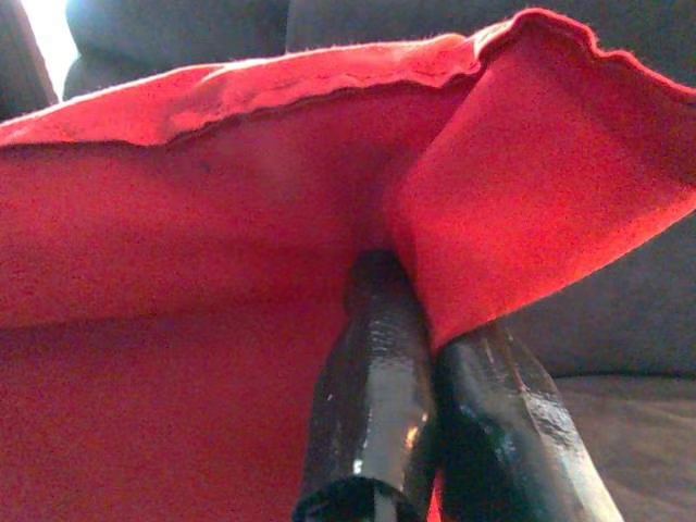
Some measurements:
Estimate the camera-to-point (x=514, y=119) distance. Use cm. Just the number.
6.3
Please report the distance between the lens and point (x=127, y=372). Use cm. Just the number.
10.2
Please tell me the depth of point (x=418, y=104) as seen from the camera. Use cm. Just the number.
7.1
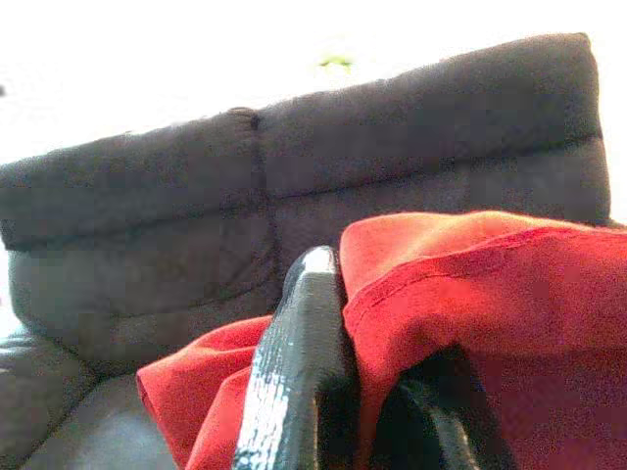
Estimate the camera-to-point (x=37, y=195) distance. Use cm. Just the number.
83.9
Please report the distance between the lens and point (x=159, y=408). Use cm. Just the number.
9.6
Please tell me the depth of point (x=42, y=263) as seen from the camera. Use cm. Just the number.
85.2
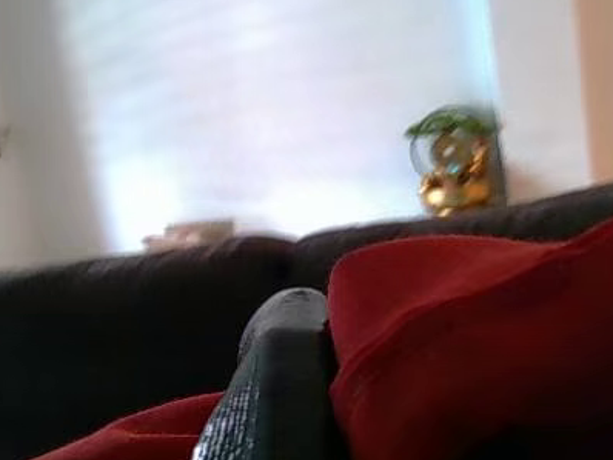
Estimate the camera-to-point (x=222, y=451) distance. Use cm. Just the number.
5.7
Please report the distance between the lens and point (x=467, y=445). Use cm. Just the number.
5.7
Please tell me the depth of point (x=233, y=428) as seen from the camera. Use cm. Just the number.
5.9
